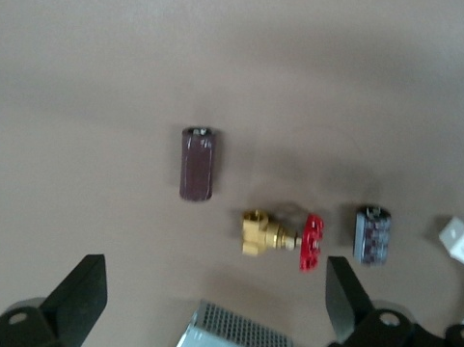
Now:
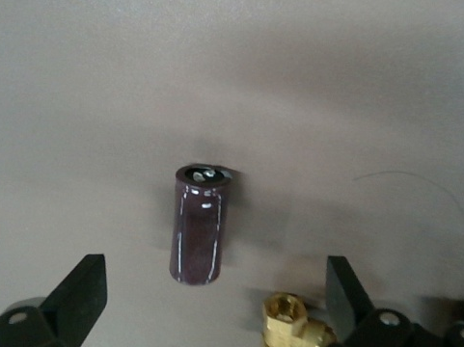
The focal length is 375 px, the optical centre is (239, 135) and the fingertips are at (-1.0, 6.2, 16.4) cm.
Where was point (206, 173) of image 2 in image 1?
[202, 131]
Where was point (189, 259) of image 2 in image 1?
[192, 185]
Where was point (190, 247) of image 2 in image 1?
[192, 177]
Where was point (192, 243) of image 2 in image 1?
[194, 174]
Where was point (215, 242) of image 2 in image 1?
[209, 174]
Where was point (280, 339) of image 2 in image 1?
[252, 234]
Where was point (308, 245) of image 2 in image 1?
[267, 175]
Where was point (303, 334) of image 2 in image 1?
[266, 229]
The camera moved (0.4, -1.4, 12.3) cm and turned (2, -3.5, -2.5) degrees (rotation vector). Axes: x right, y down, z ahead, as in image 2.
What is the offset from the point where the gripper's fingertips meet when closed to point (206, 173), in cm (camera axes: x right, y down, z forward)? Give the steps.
Match in image 1: (202, 131)
Lens distortion: small
With the camera's turn undone = (202, 131) rotated by (-2, 3.5, 2.5) degrees = (225, 143)
Parallax in y = 143 − 173 = -30 px
Pixels from centre = 143 − 135 = 8 px
Depth = (focal length × move down − pixels from centre × move ahead) ÷ parallax = (375 × (-1.4) − 8 × 12.3) ÷ (-30) = (-525 − 98.4) ÷ (-30) = -623.4 ÷ (-30) = 20.8 cm
Right of the camera = (x − centre x) × depth ÷ focal length = (206 − 239) × 20.8 ÷ 375 = -1.8 cm
Down from the camera = (y − centre y) × depth ÷ focal length = (173 − 135) × 20.8 ÷ 375 = 2.1 cm
Offset = (right, down, depth) − fingertips = (-1.8, 2.1, 20.8) − (-1.0, 6.2, 16.4) = (-0.8, -4.1, 4.4) cm
Between the fingers? no
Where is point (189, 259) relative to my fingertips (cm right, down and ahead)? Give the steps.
Match in image 1: (192, 185)
Lens distortion: small
With the camera's turn undone = (192, 185) rotated by (-2, 3.5, 2.5) degrees = (213, 196)
Parallax in y = 196 − 259 = -63 px
Pixels from centre = 196 − 135 = 61 px
Depth = (focal length × move down − pixels from centre × move ahead) ÷ parallax = (375 × (-1.4) − 61 × 12.3) ÷ (-63) = (-525 − 750.3) ÷ (-63) = -1275.3 ÷ (-63) = 20.2 cm
Right of the camera = (x − centre x) × depth ÷ focal length = (189 − 239) × 20.2 ÷ 375 = -2.7 cm
Down from the camera = (y − centre y) × depth ÷ focal length = (259 − 135) × 20.2 ÷ 375 = 6.7 cm
Offset = (right, down, depth) − fingertips = (-2.7, 6.7, 20.2) − (-1.0, 6.2, 16.4) = (-1.7, 0.5, 3.8) cm
Between the fingers? no
